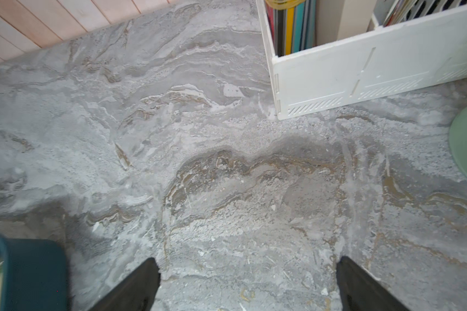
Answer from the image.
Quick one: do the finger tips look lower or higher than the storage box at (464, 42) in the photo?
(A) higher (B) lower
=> (B)
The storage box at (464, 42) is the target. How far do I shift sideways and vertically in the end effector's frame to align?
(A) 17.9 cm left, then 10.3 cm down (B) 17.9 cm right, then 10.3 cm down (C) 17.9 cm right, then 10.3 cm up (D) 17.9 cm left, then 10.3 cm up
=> (C)
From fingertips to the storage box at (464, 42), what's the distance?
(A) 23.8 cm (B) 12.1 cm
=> (A)
